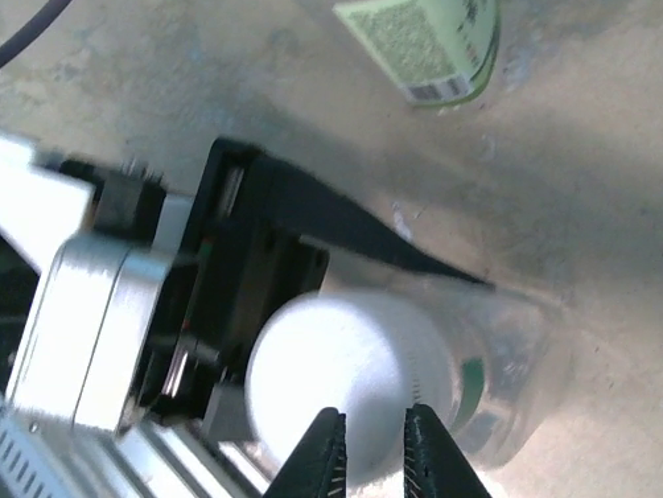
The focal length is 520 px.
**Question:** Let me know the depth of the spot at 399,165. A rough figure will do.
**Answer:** 0.28 metres.

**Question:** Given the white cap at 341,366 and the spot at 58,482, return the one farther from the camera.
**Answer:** The spot at 58,482.

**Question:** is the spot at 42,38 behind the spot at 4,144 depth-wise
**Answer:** Yes.

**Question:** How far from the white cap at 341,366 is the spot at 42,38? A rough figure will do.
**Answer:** 0.47 metres.

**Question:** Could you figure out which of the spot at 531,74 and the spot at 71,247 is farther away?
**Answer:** The spot at 531,74.

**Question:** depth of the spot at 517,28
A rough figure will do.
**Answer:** 0.26 metres.

